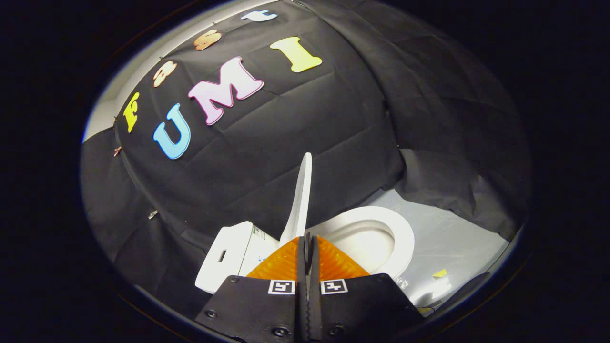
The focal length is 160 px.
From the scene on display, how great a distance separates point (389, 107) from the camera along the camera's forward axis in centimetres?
74.3

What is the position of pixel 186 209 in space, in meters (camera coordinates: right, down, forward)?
(-0.879, 0.259, 0.842)

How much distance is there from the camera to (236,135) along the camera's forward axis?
2.280ft

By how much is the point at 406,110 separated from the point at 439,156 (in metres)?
0.336

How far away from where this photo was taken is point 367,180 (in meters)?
0.924

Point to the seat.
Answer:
(405, 233)

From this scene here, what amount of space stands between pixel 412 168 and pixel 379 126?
39.3 centimetres

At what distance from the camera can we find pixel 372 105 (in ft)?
2.352

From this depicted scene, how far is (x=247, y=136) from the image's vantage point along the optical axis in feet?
2.309

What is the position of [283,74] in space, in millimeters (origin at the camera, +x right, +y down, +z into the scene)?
(-125, -575, 594)

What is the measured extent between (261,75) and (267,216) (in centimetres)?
93.5

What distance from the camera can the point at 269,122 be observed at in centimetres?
68.8

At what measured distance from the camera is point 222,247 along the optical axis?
1.525 ft

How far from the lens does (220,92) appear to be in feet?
1.918

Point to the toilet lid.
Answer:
(300, 200)

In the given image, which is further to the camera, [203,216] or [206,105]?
[203,216]

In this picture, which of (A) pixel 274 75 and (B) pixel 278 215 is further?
(B) pixel 278 215

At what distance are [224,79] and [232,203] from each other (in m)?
0.820

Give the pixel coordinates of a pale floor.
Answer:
[457,238]

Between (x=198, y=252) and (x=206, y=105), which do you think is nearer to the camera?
(x=206, y=105)
